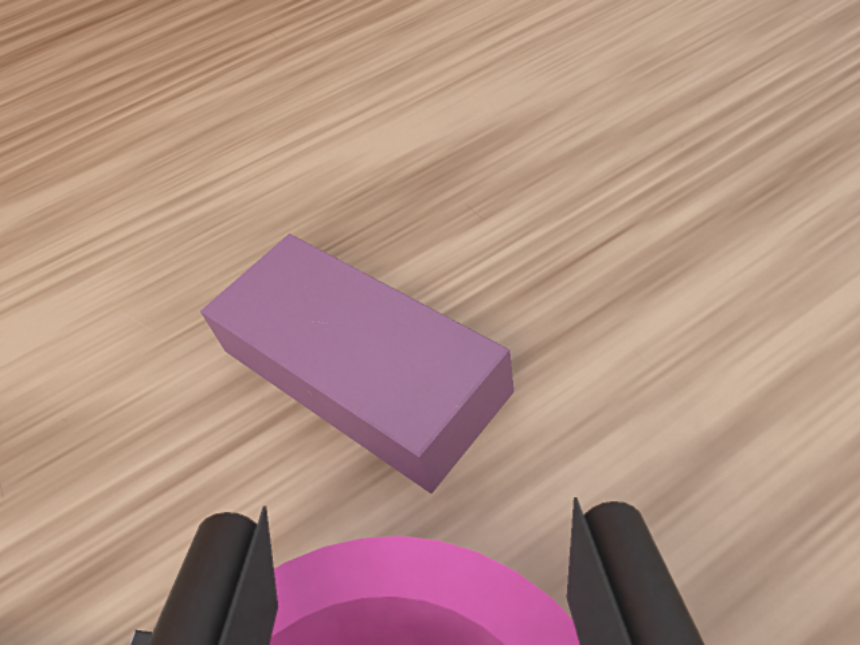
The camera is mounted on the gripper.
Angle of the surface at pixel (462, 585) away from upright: 90°
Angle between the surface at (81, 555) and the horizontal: 0°
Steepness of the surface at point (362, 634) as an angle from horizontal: 90°
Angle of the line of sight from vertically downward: 40°
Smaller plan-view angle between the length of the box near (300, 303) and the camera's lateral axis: 39°
